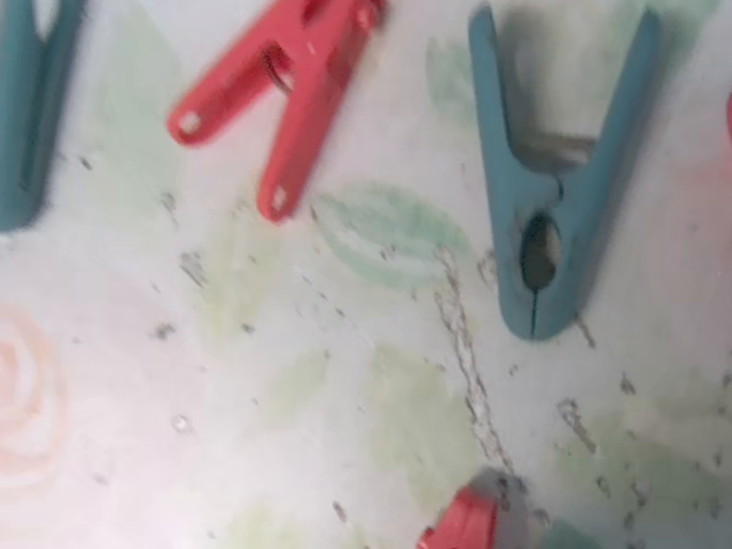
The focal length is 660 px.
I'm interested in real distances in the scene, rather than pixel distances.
Estimate the distance that separates the spot at (296, 374) and the spot at (232, 368). Answer in a sentence.
=> The estimated distance from the spot at (232, 368) to the spot at (296, 374) is 1.6 cm.
Estimate the distance that separates the spot at (416, 314) and the spot at (134, 0). Answer in a sentence.
=> The estimated distance from the spot at (134, 0) to the spot at (416, 314) is 9.9 cm.
Estimate the distance that separates the spot at (216, 258) and the spot at (455, 133). Answer in a sentence.
=> The estimated distance from the spot at (455, 133) to the spot at (216, 258) is 6.0 cm.
From this vantage point, how far off is the spot at (416, 314)? Answer in a sentence.
=> From the viewpoint of this photo, the spot at (416, 314) is 14.2 cm away.
Estimate depth: the spot at (666, 479). Tell me briefly.
=> The scene depth at the spot at (666, 479) is 12.2 cm.
Out of the spot at (134, 0) and the spot at (455, 133), which is closer in? Answer in a sentence.
=> Measured from the camera, the closer of the spot at (134, 0) and the spot at (455, 133) is the spot at (455, 133).
Depth reading at the spot at (296, 374)? Answer in a sentence.
=> The spot at (296, 374) lies at roughly 14.8 cm from the camera.
